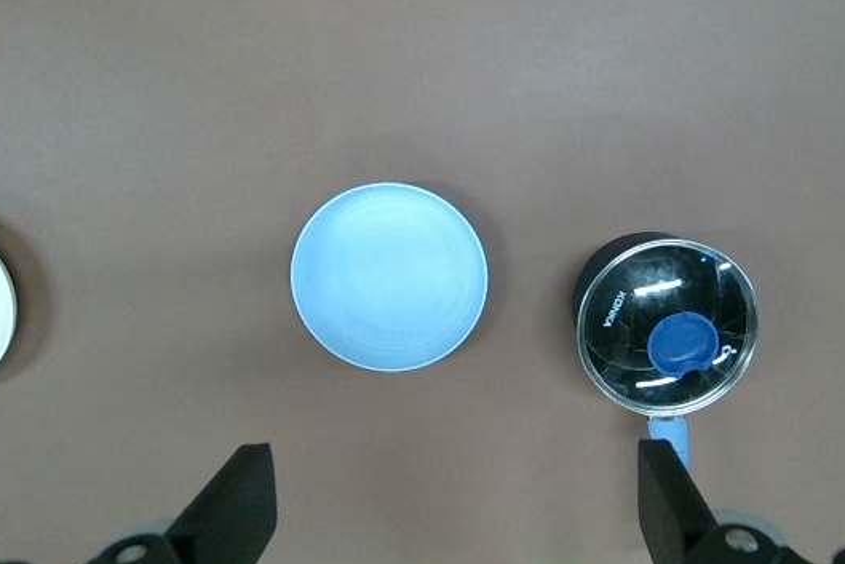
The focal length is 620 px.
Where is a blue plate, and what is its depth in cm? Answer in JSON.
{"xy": [388, 264], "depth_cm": 65.1}
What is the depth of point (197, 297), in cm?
65.9
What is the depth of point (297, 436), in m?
0.68
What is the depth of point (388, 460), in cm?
68.7
